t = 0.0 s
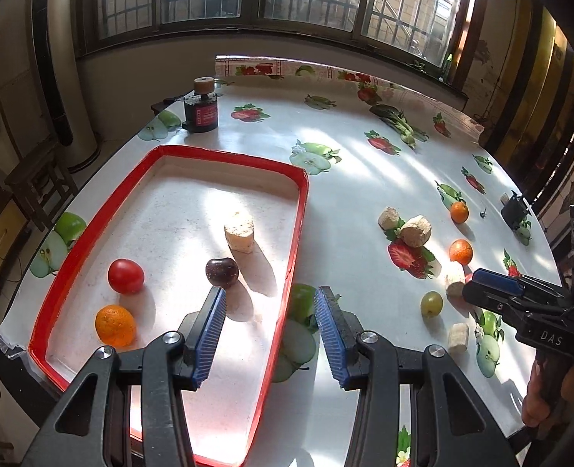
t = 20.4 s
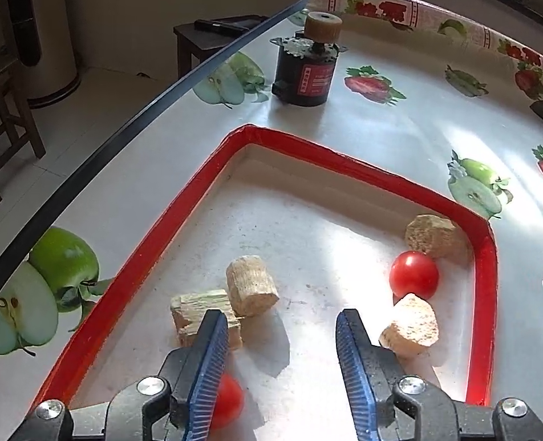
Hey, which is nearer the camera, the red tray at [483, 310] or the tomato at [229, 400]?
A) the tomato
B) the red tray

A

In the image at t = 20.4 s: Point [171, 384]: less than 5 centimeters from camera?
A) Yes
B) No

B

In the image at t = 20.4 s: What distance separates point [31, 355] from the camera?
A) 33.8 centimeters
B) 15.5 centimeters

B

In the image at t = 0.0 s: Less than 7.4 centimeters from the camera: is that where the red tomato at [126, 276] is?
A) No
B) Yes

A

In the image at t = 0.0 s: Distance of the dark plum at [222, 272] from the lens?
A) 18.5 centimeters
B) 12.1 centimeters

A

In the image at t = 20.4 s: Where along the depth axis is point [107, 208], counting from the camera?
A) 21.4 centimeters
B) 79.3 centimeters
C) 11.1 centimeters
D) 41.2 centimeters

A

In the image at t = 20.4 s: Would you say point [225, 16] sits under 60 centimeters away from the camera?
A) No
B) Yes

A

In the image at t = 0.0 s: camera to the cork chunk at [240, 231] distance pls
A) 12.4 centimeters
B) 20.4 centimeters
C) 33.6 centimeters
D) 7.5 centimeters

B

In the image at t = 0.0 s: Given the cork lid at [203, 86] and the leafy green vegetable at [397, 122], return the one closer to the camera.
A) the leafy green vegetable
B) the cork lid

B

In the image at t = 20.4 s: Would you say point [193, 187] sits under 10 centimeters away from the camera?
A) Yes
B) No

B

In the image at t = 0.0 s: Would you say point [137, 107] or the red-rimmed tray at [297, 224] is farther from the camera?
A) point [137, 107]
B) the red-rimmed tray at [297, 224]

A

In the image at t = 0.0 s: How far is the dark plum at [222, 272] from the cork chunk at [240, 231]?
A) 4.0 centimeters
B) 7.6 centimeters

A

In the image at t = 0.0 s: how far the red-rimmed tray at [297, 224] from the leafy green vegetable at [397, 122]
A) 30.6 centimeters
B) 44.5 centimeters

B

